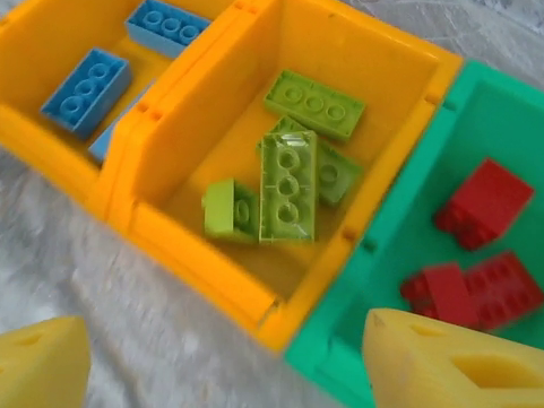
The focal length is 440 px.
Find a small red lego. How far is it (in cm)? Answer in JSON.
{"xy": [492, 199], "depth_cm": 24.6}
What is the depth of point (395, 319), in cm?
8.3
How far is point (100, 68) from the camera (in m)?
0.314
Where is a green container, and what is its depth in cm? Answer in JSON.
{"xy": [497, 118], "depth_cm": 23.9}
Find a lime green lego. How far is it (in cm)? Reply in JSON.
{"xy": [326, 110], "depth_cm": 29.7}
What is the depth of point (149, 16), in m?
0.335
